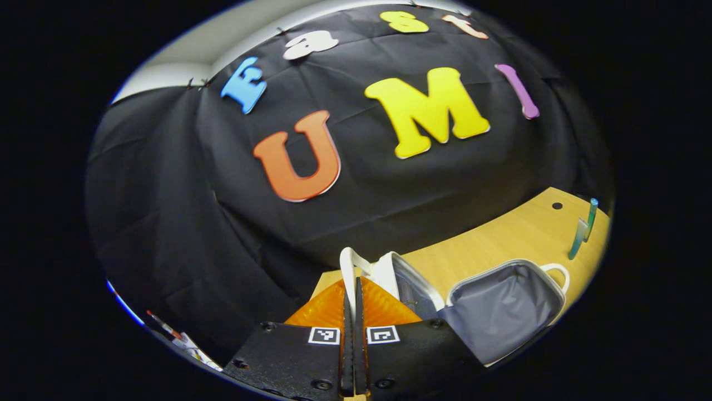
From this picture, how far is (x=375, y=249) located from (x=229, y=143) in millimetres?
728

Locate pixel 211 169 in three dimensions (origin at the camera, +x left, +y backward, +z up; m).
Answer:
(0.585, -0.529, 0.153)

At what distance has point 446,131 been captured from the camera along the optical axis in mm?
439

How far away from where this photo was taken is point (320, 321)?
0.247 ft

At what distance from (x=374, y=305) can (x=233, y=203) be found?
26.35 inches

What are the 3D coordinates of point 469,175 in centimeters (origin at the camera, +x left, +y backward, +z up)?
(-36.3, -46.8, 9.7)

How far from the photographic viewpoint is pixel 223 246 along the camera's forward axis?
1.669 ft

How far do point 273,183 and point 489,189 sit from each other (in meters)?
0.743

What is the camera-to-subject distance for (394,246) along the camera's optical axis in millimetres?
571

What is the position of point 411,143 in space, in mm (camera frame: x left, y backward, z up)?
(-165, -467, 195)

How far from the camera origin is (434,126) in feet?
1.442

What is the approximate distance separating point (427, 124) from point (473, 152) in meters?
0.178

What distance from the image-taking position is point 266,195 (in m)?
0.569

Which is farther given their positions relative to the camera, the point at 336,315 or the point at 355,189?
the point at 355,189

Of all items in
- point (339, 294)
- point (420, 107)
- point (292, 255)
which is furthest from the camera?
point (292, 255)

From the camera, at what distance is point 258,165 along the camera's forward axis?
21.80 inches

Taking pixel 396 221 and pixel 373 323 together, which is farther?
pixel 396 221

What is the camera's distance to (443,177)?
482 mm

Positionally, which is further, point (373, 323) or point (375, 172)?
point (375, 172)

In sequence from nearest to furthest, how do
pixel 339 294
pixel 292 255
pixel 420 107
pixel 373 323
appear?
pixel 373 323 < pixel 339 294 < pixel 420 107 < pixel 292 255

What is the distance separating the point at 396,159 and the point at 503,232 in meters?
0.452

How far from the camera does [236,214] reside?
0.570m

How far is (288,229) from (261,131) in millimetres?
422
